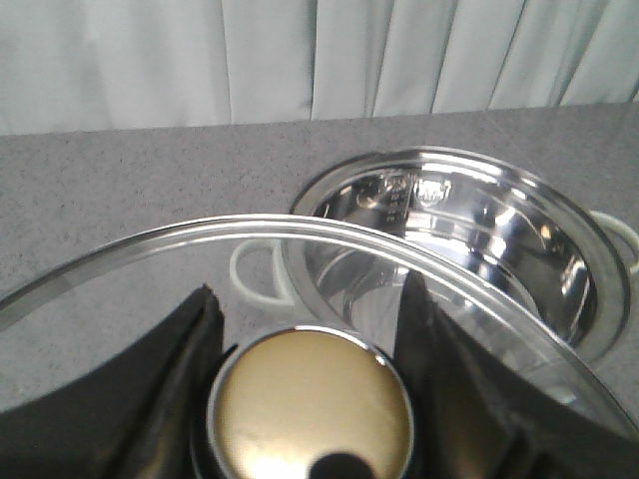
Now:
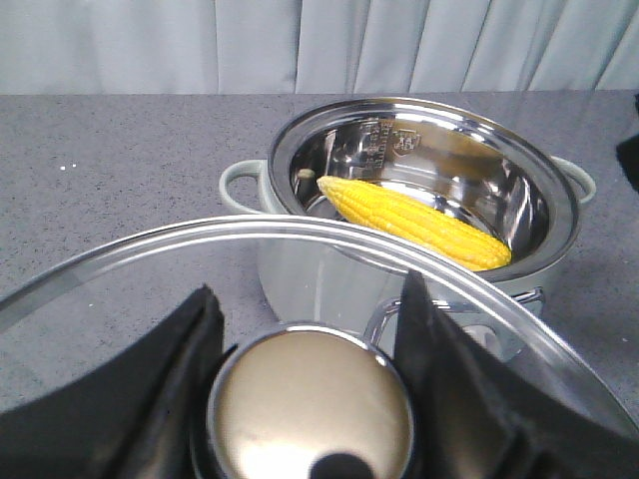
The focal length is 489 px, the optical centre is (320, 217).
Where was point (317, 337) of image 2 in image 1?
moved
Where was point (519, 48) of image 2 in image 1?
[551, 62]
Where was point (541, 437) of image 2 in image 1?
on the gripper
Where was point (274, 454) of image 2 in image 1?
moved
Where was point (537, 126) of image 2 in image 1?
[572, 147]
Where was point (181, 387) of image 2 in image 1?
on the gripper
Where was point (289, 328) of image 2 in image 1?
moved
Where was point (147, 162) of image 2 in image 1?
[158, 207]
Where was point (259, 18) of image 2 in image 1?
[271, 46]
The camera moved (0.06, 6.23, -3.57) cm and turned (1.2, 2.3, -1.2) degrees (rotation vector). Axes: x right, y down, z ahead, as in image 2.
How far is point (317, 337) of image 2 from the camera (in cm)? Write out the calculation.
Match in image 1: it moved, so can't triangulate
Depth ≈ 10.5 cm
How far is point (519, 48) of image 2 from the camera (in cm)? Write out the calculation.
Match in image 1: (551, 62)
Lens distortion: small
With the camera's turn undone = (551, 62) rotated by (-1.2, -2.3, 1.2) degrees = (529, 80)
Disparity in y = 80 − 48 = 32 px
Pixels from centre = 80 − 217 = -137 px
Depth = (focal length × move down − pixels from centre × move ahead) / disparity = (489 × 6.23 − (-137) × (-3.57)) / 32 = (3046.47 − 489.09) / 32 = 2557.38 / 32 = 79.9 cm
